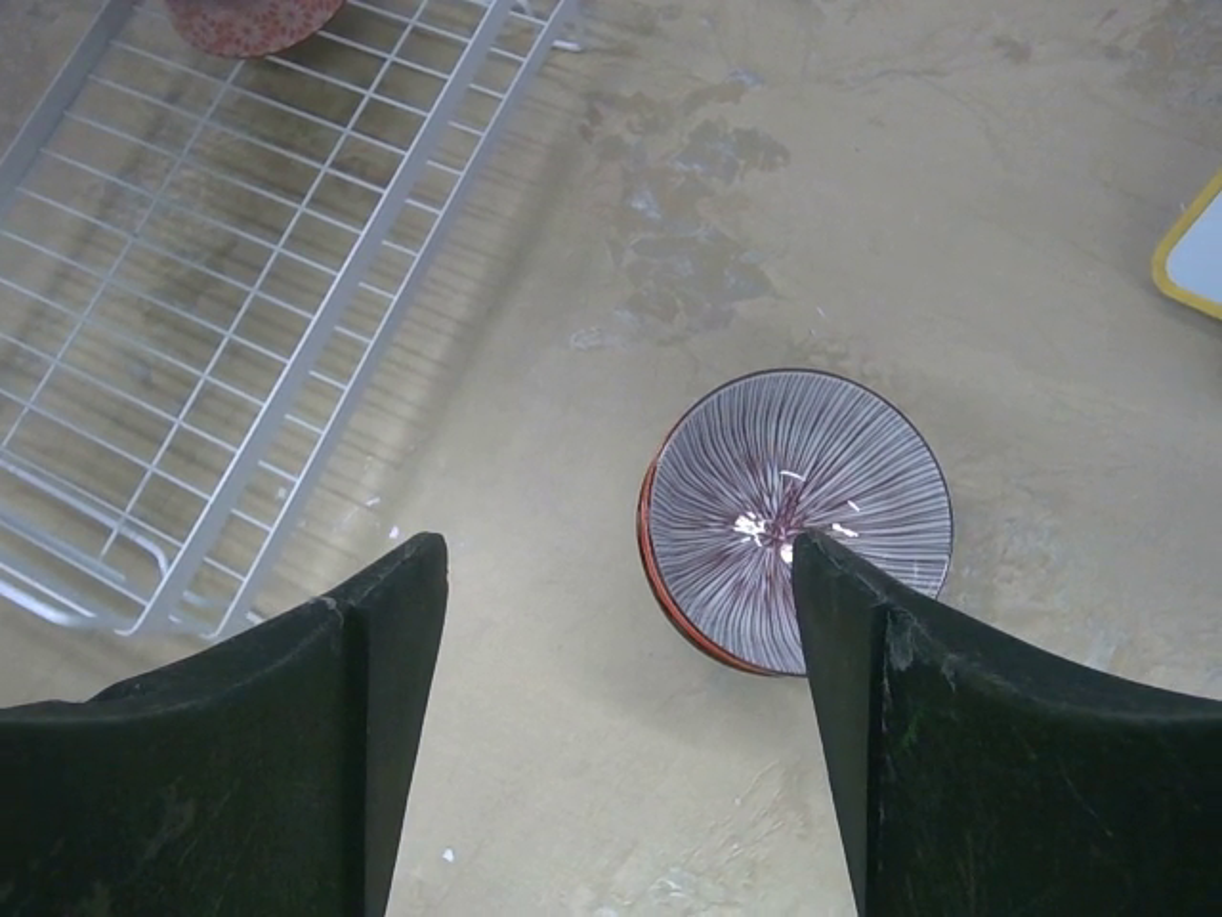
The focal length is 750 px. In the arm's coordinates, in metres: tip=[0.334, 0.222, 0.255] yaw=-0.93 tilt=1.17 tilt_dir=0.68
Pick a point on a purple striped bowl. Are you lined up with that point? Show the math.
Purple striped bowl: at (802, 507)
Going straight down, the gripper lands at: (668, 627)
Gap right in the image ≈ 0.058 m
Gap up in the image ≈ 0.041 m
Image right, in the arm's axes = (cos(yaw), sin(yaw)) = (cos(-0.93), sin(-0.93)) = (0.598, -0.802)
Image up, in the arm's axes = (-sin(yaw), cos(yaw)) = (0.802, 0.598)
Move = gap right × image right + gap up × image up = 0.058 × (0.598, -0.802) + 0.041 × (0.802, 0.598) = (0.068, -0.022) m
Target = tip + move = (0.334, 0.222) + (0.068, -0.022) = (0.402, 0.200) m
Length of the move = √(0.068² + (-0.022)²) = 0.071 m
Lined up (within 0.02 m)? 0.071 ≥ 0.02, so no
